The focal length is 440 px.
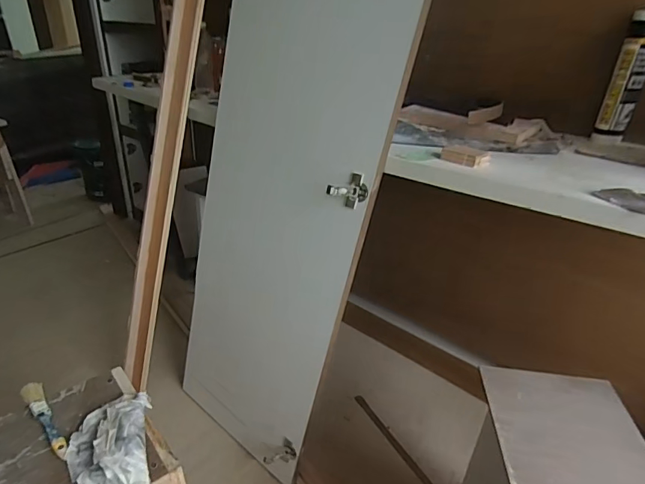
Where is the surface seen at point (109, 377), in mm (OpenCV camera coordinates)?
(-372, 236, 699)

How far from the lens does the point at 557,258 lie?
103.9cm

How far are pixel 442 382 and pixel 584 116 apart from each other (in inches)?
32.90

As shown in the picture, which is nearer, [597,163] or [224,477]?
[597,163]

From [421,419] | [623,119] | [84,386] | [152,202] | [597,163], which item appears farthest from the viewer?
[421,419]

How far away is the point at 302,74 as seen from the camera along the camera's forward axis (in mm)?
1144

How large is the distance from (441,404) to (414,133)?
0.828 meters

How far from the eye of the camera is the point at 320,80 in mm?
1160

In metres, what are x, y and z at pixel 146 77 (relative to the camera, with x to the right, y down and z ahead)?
(-0.601, -0.545, 1.479)

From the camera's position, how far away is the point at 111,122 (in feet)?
6.980

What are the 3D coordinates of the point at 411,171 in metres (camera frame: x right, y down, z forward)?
(0.146, -0.116, 0.801)

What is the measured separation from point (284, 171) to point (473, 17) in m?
0.542

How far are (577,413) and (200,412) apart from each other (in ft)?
2.923

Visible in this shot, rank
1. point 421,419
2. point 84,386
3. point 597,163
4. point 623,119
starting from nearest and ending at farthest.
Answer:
point 84,386 → point 597,163 → point 623,119 → point 421,419

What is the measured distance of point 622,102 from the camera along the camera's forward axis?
0.910 meters

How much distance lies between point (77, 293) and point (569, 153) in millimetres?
1529

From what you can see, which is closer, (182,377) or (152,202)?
(152,202)

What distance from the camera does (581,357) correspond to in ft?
3.440

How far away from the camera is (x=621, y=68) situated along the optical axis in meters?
0.899

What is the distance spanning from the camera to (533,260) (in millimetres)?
1062

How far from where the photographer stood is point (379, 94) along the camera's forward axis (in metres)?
1.180

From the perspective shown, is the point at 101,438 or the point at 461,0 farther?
the point at 461,0

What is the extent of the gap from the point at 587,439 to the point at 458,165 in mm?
450
